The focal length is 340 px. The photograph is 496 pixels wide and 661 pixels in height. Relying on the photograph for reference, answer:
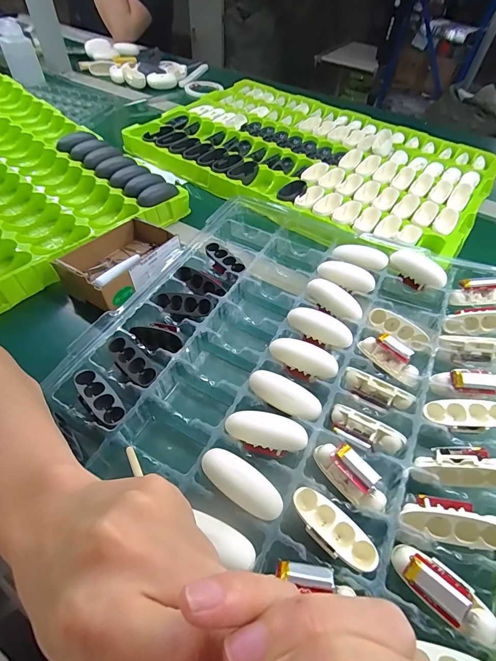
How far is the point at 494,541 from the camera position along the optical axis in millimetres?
217

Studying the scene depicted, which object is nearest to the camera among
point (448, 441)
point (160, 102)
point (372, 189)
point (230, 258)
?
point (448, 441)

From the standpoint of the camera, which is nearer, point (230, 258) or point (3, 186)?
point (230, 258)

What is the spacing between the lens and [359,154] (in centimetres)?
61.3

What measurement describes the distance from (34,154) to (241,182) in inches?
12.80

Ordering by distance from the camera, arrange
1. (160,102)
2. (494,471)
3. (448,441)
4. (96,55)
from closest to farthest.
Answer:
1. (494,471)
2. (448,441)
3. (160,102)
4. (96,55)

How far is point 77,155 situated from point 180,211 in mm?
178

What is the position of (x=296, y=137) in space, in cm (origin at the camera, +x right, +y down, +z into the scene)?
(9.2, -36.5, 65.5)

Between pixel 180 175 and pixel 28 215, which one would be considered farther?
pixel 180 175

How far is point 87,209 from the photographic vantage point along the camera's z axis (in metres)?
0.486

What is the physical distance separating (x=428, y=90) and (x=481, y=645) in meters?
2.608

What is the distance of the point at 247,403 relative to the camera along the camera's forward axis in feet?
0.964

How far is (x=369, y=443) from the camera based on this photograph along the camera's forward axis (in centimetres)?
27.1

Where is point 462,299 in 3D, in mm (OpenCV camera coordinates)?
(244, -34, 385)

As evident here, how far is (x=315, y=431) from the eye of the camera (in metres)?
0.279

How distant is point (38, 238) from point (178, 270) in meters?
0.195

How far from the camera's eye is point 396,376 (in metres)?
0.319

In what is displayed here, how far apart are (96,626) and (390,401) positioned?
0.271 meters

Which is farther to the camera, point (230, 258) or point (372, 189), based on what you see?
point (372, 189)

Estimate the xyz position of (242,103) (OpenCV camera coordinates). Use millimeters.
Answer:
(-12, -486, 745)

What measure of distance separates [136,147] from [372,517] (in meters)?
0.654

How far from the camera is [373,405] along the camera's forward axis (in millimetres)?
300

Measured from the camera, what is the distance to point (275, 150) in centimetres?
62.1
